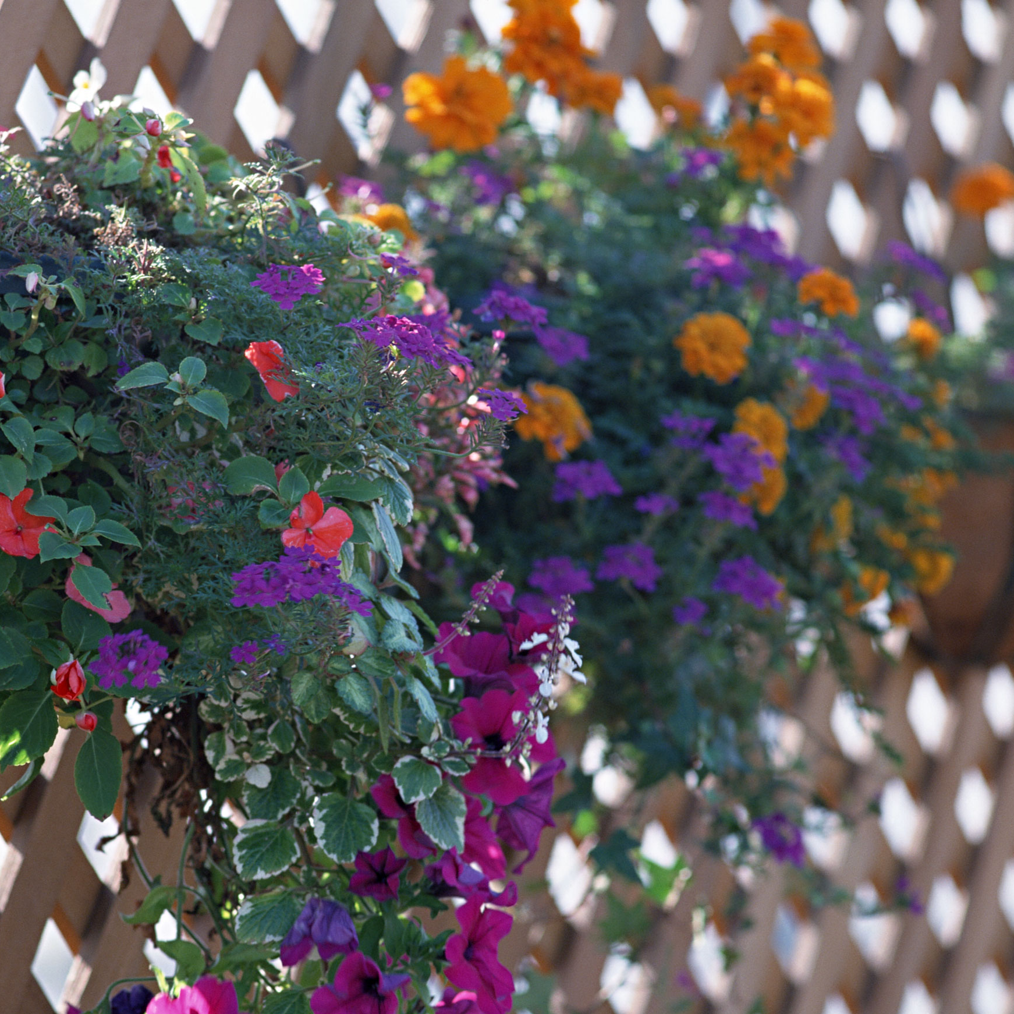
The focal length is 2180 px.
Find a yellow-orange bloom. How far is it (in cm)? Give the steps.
Pixel: (456, 105)
Edges: (403, 100), (510, 110)
Size in the image = √((510 − 403)² + (110 − 100)²) = 107 px
Physical size ≈ 7.1 cm
Depth = focal length × physical size / size in the image = 2180 × 7.1 / 107 = 144.7 cm
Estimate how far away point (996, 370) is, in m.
1.745
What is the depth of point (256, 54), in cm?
149.4
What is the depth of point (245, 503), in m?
1.150
